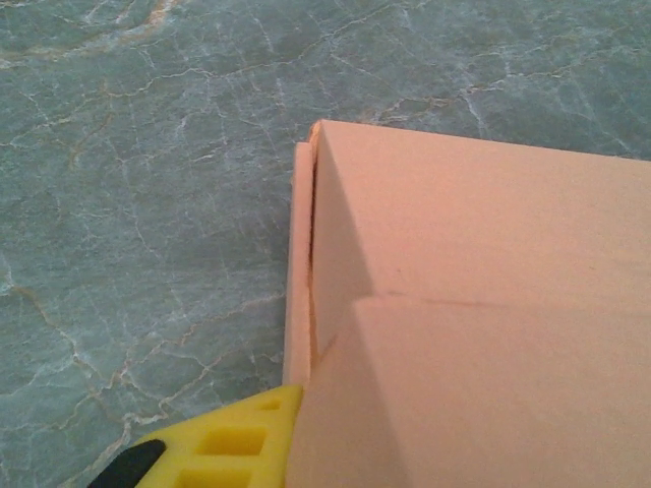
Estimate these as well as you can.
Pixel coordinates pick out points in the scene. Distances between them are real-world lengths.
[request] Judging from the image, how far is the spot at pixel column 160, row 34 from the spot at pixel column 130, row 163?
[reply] approximately 0.070 m
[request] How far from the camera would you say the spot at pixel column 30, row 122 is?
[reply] approximately 0.164 m
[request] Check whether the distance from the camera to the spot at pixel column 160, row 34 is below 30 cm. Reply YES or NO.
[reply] YES
